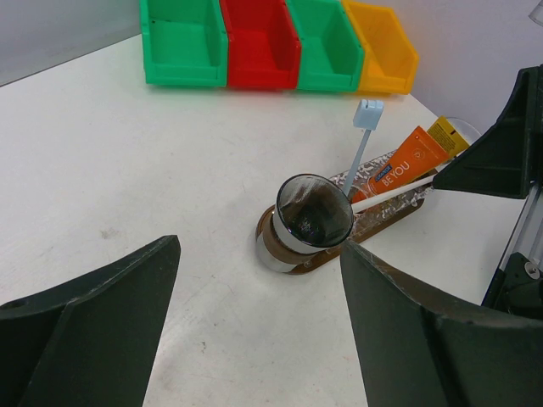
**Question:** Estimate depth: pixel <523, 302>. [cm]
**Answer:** The distance from the camera to pixel <523, 302> is 48.4 cm.

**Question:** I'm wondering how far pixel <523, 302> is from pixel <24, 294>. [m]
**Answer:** Pixel <523, 302> lies at a distance from pixel <24, 294> of about 0.647 m.

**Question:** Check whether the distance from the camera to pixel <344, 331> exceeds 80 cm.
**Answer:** No.

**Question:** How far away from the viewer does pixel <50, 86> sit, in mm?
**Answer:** The camera sees pixel <50, 86> at a depth of 465 mm.

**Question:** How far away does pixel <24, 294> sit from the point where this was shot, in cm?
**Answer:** Pixel <24, 294> sits 34.7 cm from the camera.

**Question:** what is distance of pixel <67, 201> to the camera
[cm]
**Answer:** From the viewpoint of this photo, pixel <67, 201> is 40.2 cm away.

